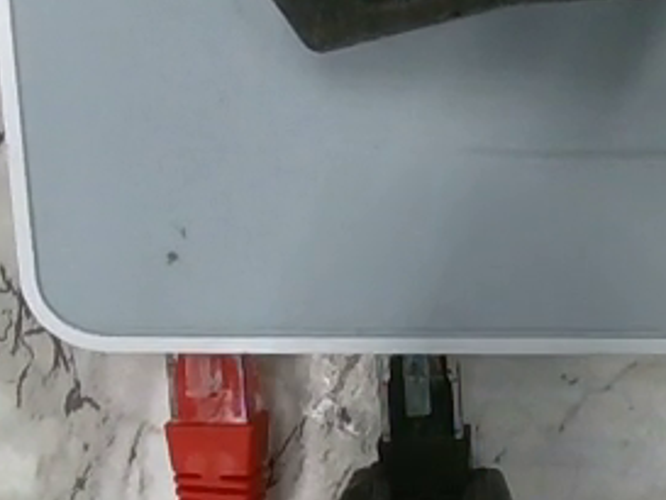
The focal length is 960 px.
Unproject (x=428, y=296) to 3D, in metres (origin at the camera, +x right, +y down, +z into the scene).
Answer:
(0.013, 0.006, 0.126)

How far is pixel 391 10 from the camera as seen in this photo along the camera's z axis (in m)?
0.099

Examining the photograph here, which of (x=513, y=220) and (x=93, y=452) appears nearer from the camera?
(x=513, y=220)

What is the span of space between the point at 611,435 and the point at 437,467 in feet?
0.104

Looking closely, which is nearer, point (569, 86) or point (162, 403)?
point (569, 86)

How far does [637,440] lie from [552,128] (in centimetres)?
5.4

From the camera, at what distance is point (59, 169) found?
5.20 inches

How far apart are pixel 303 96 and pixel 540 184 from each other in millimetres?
32

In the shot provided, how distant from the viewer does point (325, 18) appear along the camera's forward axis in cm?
10.5

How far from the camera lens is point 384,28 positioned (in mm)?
102

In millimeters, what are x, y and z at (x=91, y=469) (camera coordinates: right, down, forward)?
(-40, 37, 165)

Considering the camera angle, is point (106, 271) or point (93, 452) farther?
point (93, 452)

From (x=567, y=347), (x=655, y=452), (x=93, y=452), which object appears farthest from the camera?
(x=93, y=452)

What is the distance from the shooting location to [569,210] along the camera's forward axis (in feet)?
0.400

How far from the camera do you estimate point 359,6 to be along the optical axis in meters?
0.101

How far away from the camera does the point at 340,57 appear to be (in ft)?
0.408

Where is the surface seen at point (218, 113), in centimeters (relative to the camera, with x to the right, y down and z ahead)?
(-1.4, -1.7, 12.8)

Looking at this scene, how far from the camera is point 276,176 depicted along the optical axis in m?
0.127

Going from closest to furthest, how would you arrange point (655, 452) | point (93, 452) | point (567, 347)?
point (567, 347)
point (655, 452)
point (93, 452)

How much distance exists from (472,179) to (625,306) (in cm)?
2.6

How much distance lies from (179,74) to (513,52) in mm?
42

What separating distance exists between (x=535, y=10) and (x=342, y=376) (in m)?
0.064

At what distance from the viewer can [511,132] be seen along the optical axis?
0.402 ft
